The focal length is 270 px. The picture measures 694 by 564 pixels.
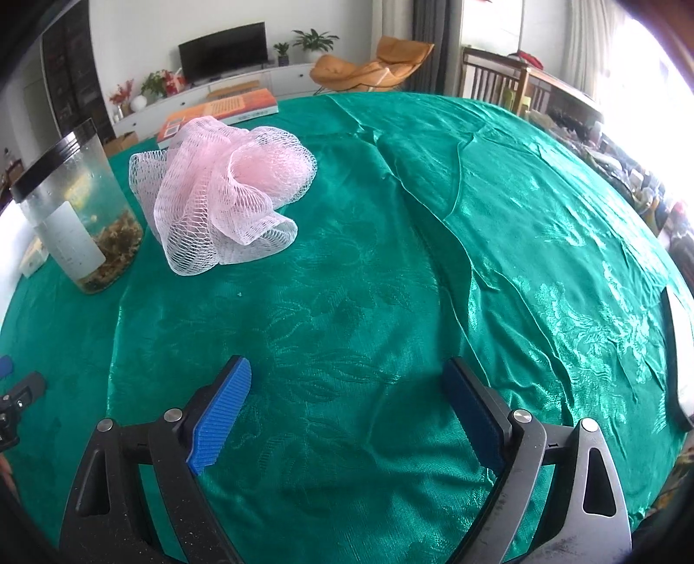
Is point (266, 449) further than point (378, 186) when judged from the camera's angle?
No

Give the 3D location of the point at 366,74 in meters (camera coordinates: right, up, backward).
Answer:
(0.149, 1.336, -1.286)

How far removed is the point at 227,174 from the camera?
9.5cm

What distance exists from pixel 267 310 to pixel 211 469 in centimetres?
8.4

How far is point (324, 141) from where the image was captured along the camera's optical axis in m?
0.26

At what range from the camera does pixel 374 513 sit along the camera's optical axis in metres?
0.07

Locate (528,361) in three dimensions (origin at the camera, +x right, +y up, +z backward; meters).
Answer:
(0.095, -0.038, -0.109)

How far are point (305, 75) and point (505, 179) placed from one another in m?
2.63

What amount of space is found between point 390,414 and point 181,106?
2.97 metres

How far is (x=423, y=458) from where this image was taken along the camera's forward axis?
0.288 ft

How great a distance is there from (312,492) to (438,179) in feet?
0.77

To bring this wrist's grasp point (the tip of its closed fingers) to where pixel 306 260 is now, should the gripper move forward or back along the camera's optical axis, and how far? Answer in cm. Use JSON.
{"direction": "forward", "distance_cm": 2.3}

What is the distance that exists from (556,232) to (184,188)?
0.26 meters

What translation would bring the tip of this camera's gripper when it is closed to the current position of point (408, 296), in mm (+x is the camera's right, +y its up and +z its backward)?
(33, 31, -7)

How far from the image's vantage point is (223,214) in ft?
0.32

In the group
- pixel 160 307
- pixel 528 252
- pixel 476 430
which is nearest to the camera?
pixel 476 430

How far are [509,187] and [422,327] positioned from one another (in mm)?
190

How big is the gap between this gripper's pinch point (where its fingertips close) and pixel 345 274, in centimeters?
4.6

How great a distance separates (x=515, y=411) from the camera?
6.6 centimetres

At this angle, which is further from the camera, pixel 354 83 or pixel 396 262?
pixel 354 83

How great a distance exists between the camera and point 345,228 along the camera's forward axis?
0.17 m

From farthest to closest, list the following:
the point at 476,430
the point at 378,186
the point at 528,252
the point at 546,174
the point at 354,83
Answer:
1. the point at 354,83
2. the point at 546,174
3. the point at 378,186
4. the point at 528,252
5. the point at 476,430

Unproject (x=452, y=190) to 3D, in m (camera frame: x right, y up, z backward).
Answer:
(0.090, 0.080, -0.197)

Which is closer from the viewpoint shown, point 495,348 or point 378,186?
point 495,348

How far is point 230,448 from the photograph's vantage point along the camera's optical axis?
3.57 inches

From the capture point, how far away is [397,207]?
181mm

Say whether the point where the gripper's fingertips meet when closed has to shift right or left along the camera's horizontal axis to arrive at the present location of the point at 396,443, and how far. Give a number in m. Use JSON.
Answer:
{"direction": "right", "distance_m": 0.020}
